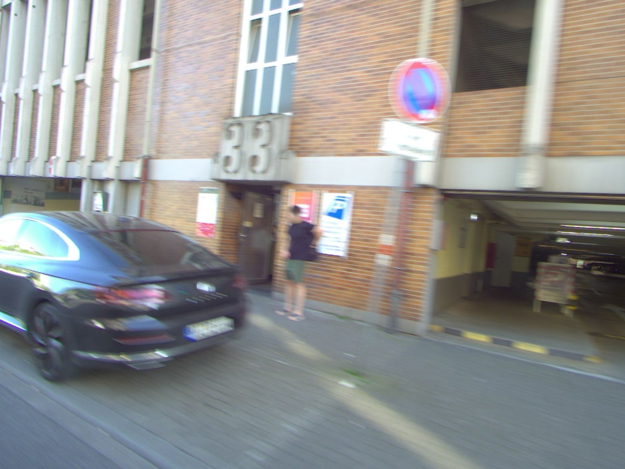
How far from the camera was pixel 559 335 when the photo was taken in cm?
632

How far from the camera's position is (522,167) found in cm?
526

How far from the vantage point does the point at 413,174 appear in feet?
18.8

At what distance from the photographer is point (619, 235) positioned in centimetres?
1123

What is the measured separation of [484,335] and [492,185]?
214cm

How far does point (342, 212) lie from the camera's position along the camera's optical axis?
646cm

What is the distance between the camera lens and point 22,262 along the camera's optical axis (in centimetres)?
383

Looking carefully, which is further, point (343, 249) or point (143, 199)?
point (143, 199)

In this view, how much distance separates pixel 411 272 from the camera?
584cm

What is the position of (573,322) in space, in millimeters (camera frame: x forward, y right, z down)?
(7938, 5331, 1728)

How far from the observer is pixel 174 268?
3416 millimetres

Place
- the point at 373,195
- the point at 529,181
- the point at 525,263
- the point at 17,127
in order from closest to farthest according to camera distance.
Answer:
1. the point at 529,181
2. the point at 373,195
3. the point at 17,127
4. the point at 525,263

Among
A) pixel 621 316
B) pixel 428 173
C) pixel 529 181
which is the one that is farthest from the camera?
pixel 621 316

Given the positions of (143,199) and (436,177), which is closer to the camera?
(436,177)

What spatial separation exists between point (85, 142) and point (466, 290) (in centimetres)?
1112

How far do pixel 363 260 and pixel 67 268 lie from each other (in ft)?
13.6

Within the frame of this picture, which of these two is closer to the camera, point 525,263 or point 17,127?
point 17,127

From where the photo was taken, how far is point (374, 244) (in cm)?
618

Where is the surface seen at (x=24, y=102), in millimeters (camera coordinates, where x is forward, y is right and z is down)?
(12481, -9370, -4132)

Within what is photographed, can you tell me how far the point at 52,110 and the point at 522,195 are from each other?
13236mm

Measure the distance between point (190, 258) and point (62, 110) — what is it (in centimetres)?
1020

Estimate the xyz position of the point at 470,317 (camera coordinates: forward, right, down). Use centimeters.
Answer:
(722, 295, 149)

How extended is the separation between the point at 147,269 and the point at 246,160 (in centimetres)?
437
